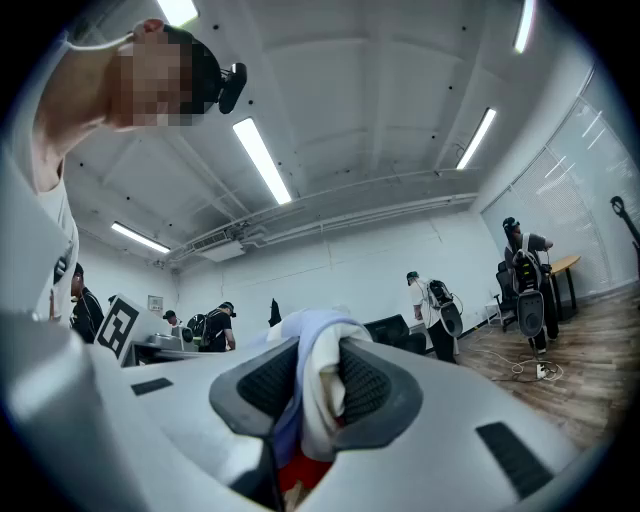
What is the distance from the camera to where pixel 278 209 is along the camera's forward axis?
275.8cm

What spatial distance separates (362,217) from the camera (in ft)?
8.584

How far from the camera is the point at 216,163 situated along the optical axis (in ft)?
5.748

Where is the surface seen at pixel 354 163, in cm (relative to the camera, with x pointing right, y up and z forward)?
(64.6, 181.4, 254.2)

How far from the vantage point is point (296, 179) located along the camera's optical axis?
252.5 cm

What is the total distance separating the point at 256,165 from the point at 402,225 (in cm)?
288.1

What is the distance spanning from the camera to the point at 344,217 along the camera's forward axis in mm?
2485

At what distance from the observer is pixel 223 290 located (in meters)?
2.994

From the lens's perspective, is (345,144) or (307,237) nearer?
(345,144)

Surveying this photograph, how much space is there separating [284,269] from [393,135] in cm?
322.3

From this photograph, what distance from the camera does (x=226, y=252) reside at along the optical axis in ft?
9.169

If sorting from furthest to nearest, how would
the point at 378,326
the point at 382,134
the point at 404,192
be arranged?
the point at 404,192
the point at 382,134
the point at 378,326

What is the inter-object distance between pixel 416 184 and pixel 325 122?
2.479m

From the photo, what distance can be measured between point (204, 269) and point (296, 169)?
321.8cm

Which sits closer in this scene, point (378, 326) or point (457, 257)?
point (378, 326)

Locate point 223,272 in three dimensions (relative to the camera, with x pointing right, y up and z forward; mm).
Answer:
(-2243, -305, 3151)

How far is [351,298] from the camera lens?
2.602 m
